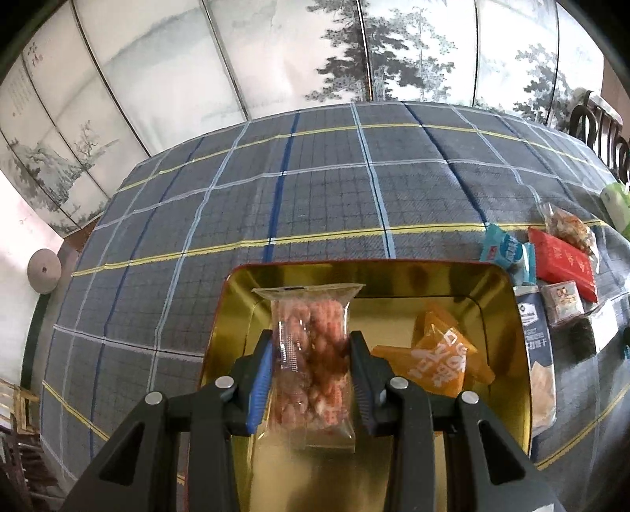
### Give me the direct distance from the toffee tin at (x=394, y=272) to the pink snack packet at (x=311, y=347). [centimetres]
roughly 6.7 centimetres

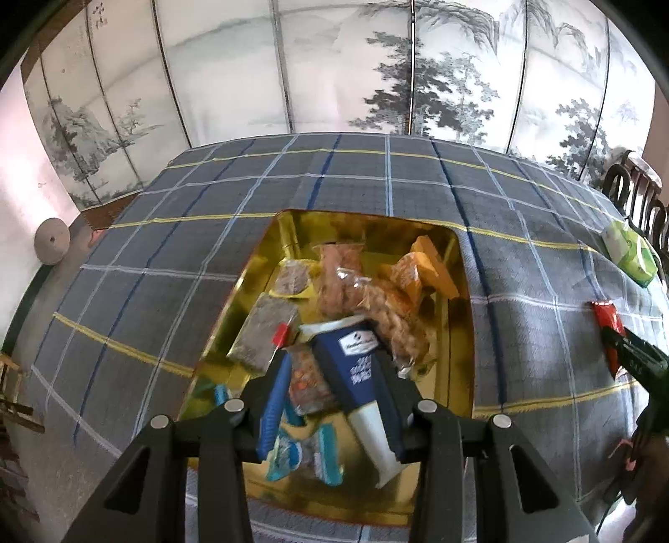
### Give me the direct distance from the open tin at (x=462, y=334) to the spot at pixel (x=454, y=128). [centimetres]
roughly 100.8 centimetres

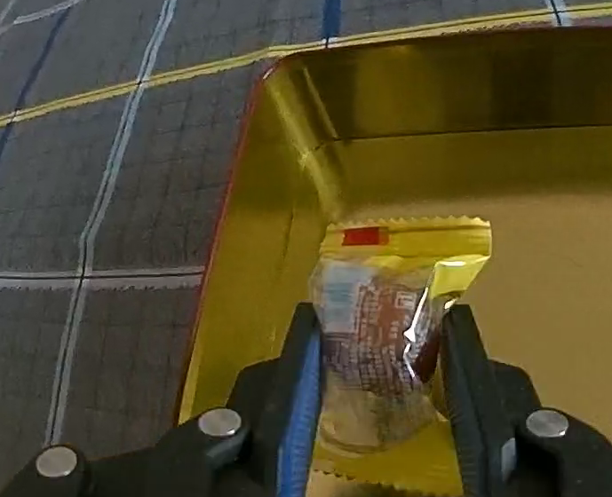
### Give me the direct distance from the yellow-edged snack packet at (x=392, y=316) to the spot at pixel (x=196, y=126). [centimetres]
roughly 16.1 centimetres

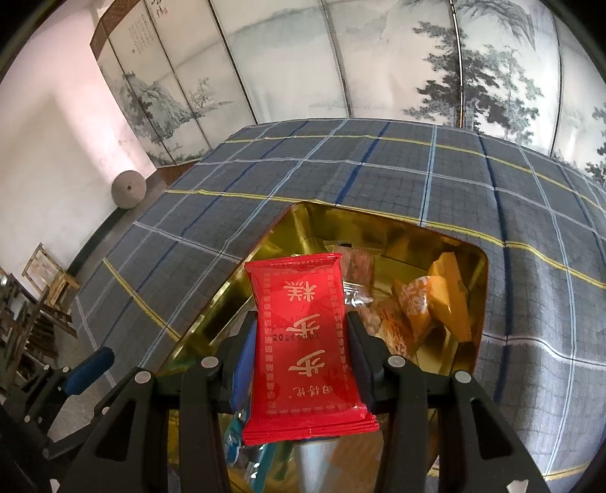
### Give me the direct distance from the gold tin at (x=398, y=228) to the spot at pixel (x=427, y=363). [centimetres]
roughly 10.7 centimetres

